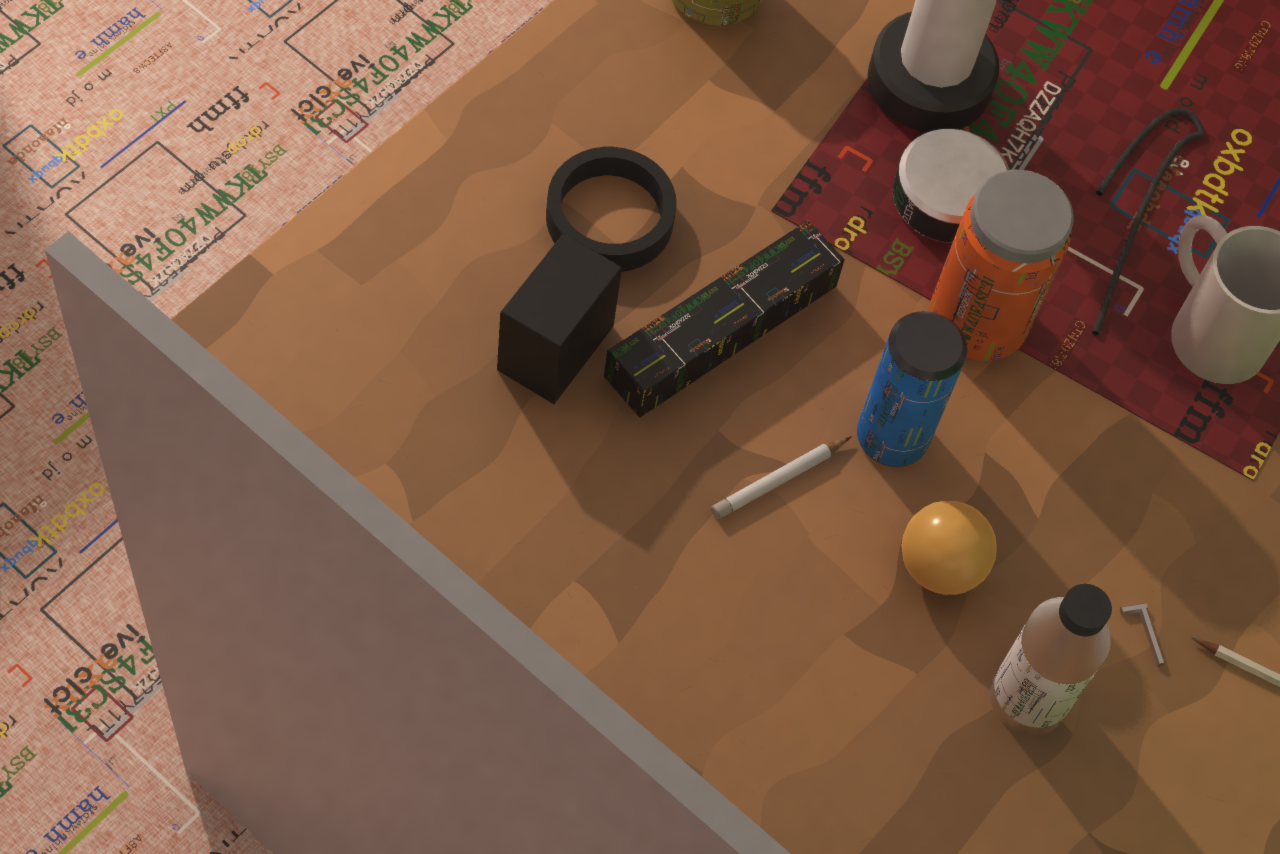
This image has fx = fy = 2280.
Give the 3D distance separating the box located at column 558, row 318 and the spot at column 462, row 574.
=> About 0.25m
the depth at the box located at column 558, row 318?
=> About 1.56m
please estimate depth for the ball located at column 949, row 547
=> About 1.53m
